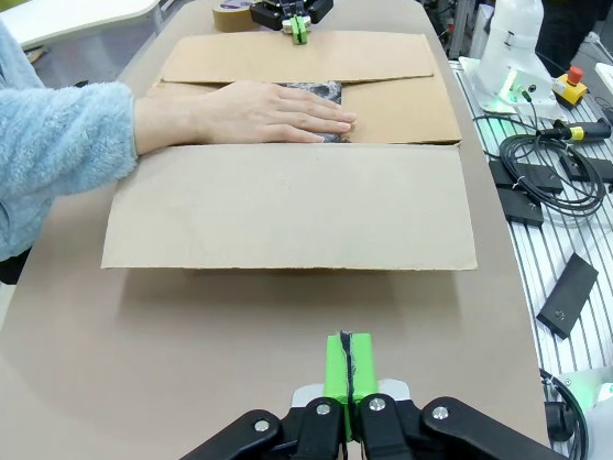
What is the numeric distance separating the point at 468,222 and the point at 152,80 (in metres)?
0.59

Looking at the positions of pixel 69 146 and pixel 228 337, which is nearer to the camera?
pixel 69 146

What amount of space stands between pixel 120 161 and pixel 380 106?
0.898ft

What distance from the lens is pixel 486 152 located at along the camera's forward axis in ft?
2.38

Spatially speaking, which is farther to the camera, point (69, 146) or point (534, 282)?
point (534, 282)

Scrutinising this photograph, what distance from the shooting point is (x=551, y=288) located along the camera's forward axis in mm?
550

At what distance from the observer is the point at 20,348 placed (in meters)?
0.35

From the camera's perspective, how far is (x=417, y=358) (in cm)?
34.6

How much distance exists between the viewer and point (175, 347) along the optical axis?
1.175 ft

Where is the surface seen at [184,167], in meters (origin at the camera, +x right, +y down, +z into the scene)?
(-0.116, -0.059, 0.363)

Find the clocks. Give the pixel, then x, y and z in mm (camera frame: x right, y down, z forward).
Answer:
[315,89], at (9, -160, 436)

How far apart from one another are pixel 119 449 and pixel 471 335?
35.3 centimetres

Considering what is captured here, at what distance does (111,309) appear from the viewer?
0.38 metres

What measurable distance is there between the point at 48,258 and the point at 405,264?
41.5cm

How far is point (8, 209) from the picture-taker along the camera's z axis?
0.47m

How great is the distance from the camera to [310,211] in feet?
1.11

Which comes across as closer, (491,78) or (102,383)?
(102,383)

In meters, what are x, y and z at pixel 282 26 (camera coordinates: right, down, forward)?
(-0.036, -0.286, 0.512)
